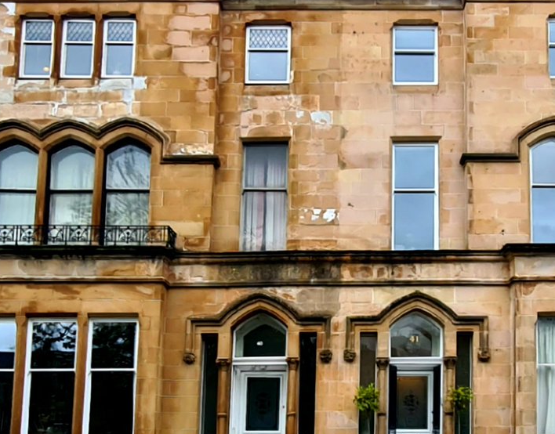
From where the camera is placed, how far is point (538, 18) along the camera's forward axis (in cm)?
2028

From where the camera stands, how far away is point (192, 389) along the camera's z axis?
1944 centimetres

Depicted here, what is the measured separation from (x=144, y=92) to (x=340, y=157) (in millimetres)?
4691

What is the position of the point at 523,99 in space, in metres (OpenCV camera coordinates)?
(5.53, -2.64, 20.00)

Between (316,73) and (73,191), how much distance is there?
6.15 m

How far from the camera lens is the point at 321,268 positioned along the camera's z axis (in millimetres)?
19669

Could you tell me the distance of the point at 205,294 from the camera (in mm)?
19784

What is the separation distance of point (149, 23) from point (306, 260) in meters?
6.56

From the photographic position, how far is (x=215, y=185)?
2052cm

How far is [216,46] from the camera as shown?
20733 mm

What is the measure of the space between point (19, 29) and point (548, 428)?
14.7 m

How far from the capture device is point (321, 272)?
1967 centimetres

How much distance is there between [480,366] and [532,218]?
3.46 meters

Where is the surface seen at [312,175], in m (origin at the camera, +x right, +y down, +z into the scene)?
(0.80, -0.94, 20.47)

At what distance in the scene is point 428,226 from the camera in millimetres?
20287

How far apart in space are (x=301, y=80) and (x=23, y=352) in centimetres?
857

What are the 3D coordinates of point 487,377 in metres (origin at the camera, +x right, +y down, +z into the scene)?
(4.49, 3.44, 19.08)

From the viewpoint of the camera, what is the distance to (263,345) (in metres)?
20.1
